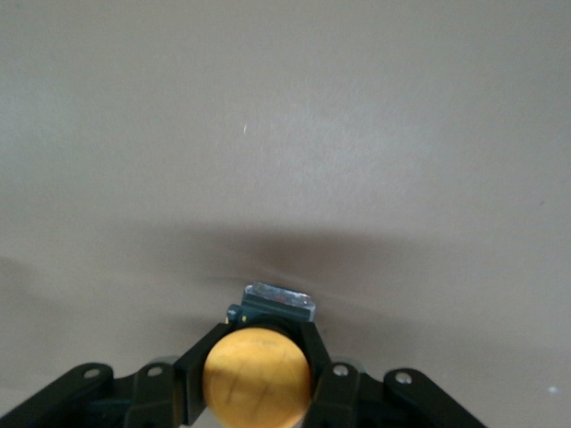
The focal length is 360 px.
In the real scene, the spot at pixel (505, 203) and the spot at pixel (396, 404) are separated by 14.4 cm, point to point.
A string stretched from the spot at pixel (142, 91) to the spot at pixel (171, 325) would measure 14.0 cm.
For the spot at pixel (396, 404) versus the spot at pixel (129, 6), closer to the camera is the spot at pixel (396, 404).
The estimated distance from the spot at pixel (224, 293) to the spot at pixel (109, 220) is 8.2 cm.
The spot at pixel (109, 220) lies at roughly 21.4 cm from the camera.
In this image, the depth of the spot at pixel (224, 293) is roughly 21.1 cm.
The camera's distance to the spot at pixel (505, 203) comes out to 19.6 cm.
